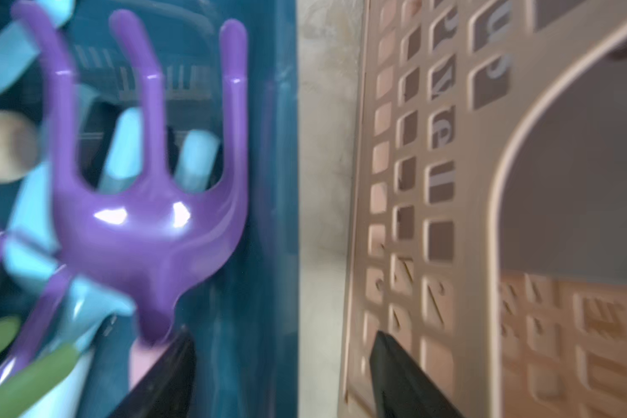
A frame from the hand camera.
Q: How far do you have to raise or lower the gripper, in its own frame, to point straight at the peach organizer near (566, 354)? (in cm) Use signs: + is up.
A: -3.7
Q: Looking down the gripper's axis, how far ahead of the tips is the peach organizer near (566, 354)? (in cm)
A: 2.9
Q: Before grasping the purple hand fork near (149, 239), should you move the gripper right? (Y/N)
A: N
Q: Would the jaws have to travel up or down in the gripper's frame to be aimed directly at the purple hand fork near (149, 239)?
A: up
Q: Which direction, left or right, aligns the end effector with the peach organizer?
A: right
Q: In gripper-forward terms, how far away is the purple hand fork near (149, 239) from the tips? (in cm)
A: 2.2
